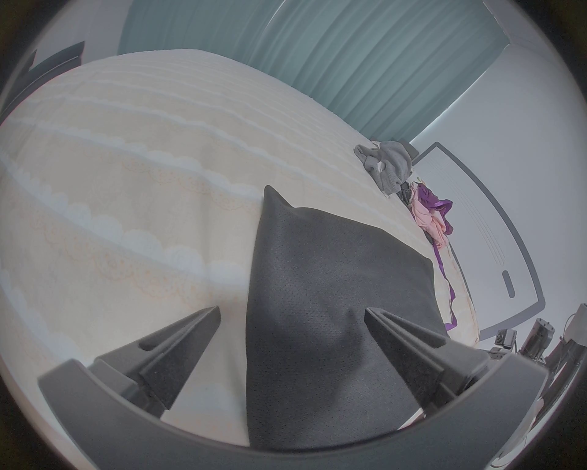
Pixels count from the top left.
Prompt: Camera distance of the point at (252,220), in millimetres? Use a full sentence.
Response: In camera coordinates, the point at (252,220) has a depth of 125 millimeters.

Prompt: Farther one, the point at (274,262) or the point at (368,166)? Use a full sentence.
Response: Of the point at (274,262) and the point at (368,166), the more distant from the viewpoint is the point at (368,166).

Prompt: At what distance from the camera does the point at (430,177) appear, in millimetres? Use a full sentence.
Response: Along the camera's viewing axis, the point at (430,177) is 976 millimeters out.

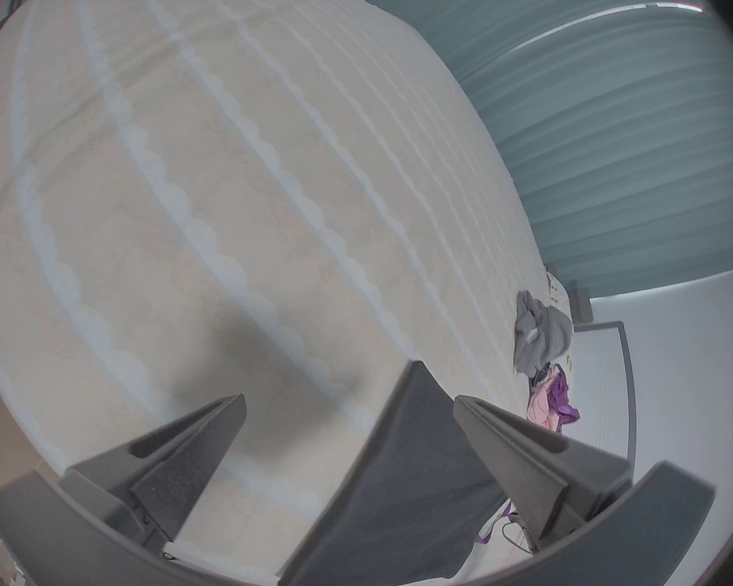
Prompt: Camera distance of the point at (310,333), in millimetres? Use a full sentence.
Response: In camera coordinates, the point at (310,333) has a depth of 149 millimeters.

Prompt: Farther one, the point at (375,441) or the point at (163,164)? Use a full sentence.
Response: Of the point at (375,441) and the point at (163,164), the more distant from the viewpoint is the point at (375,441).

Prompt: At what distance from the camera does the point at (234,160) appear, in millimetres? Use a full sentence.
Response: Along the camera's viewing axis, the point at (234,160) is 127 millimeters out.

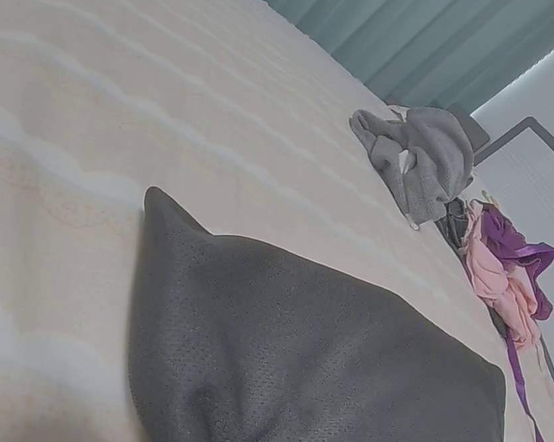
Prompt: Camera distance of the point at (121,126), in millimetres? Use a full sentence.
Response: In camera coordinates, the point at (121,126) has a depth of 161 millimeters.

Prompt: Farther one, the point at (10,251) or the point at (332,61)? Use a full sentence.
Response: Of the point at (10,251) and the point at (332,61), the more distant from the viewpoint is the point at (332,61).

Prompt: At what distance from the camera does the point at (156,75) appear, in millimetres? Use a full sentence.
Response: Along the camera's viewing axis, the point at (156,75) is 220 millimeters out.

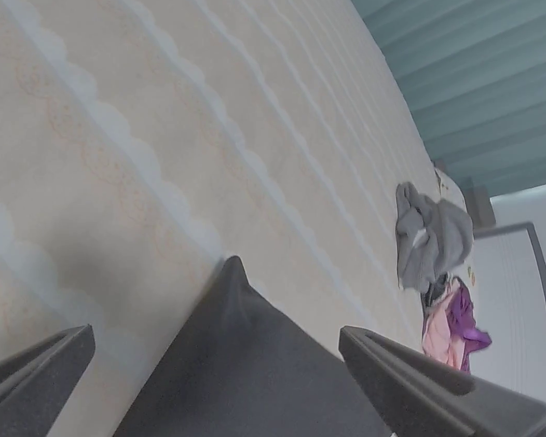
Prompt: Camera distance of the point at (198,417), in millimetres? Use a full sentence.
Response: In camera coordinates, the point at (198,417) has a depth of 122 millimeters.

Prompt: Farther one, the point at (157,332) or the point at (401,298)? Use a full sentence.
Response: Of the point at (157,332) and the point at (401,298), the more distant from the viewpoint is the point at (401,298).

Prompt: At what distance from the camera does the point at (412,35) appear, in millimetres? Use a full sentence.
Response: Along the camera's viewing axis, the point at (412,35) is 1129 millimeters out.

